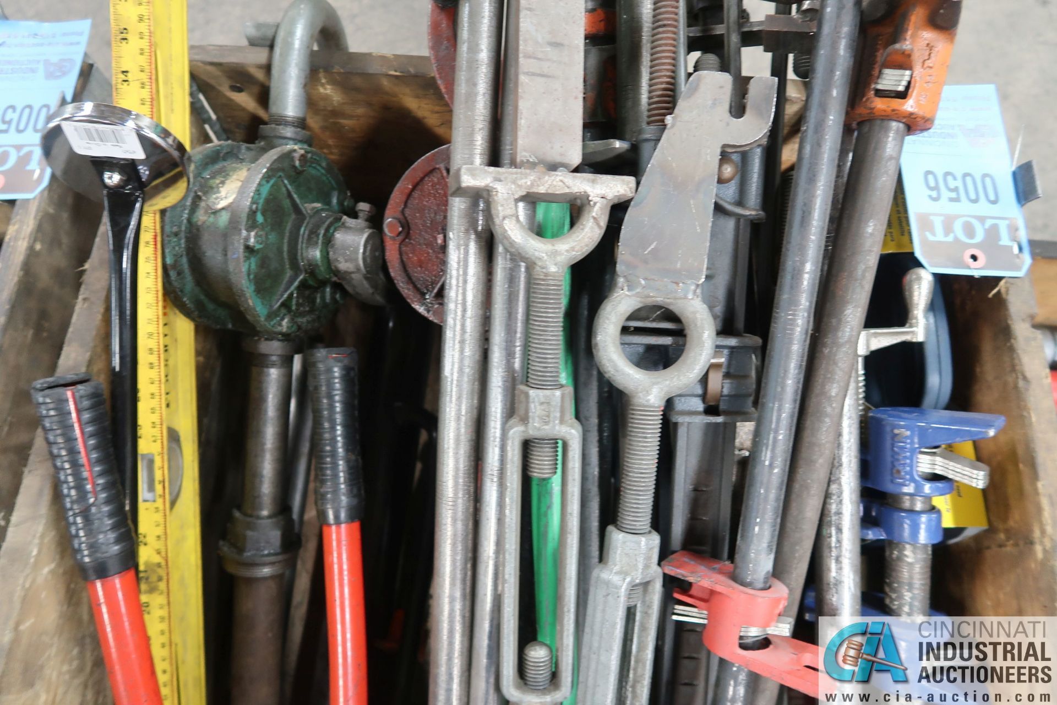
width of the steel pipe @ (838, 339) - 1 inch.
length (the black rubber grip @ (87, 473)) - 5 inches.
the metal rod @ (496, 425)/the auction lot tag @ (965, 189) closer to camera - The metal rod.
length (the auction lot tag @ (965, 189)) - 5 inches.
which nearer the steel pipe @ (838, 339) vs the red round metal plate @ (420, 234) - The steel pipe.
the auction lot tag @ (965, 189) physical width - 3 inches.
